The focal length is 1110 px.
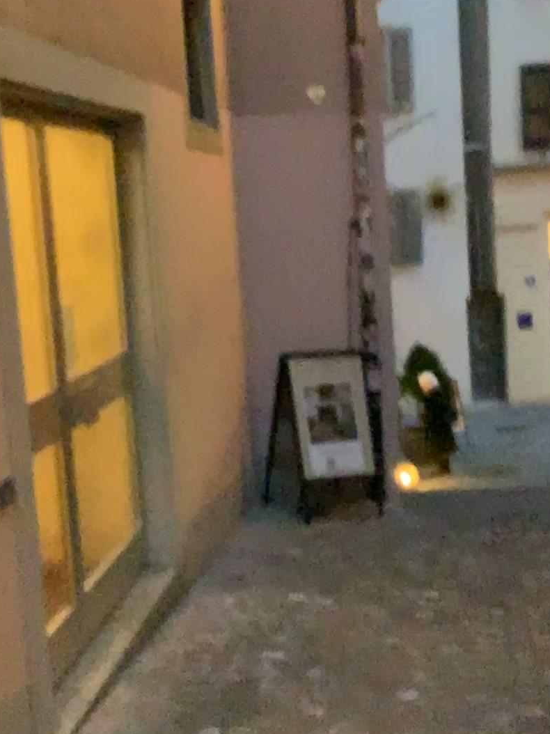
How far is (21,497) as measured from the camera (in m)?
3.56

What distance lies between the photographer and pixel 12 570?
11.2 feet

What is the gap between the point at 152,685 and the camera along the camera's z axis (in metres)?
4.36

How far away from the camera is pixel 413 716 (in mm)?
3944

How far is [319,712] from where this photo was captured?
403 centimetres

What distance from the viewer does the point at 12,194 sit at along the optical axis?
358 centimetres

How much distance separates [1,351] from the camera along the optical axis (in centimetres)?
343
